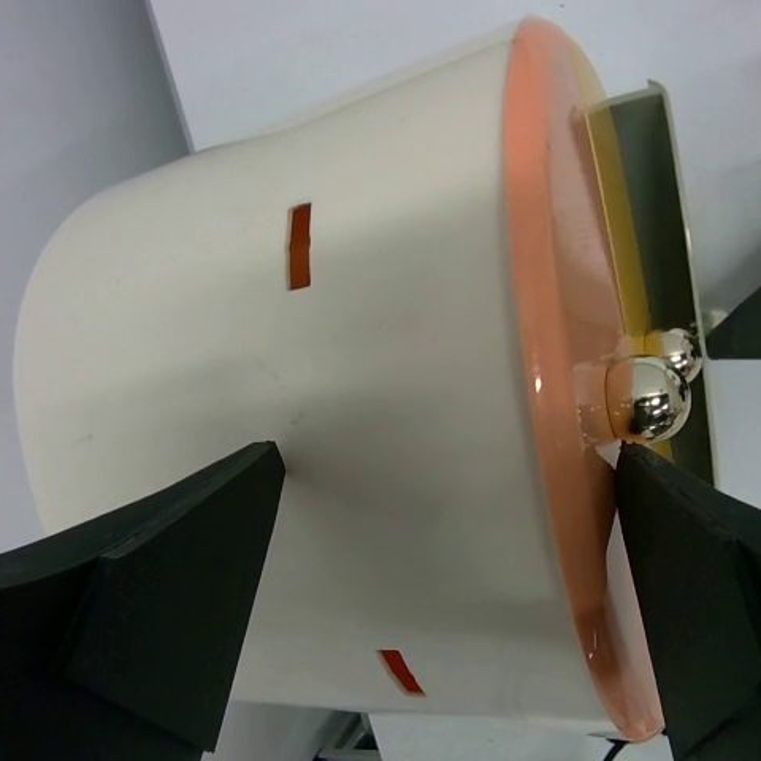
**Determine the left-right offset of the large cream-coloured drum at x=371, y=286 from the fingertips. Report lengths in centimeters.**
left by 1.3 cm

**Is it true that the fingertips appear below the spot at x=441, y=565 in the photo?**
no

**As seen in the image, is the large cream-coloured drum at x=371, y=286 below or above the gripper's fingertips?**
above

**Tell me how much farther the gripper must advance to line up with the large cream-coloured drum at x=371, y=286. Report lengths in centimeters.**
1.1 cm

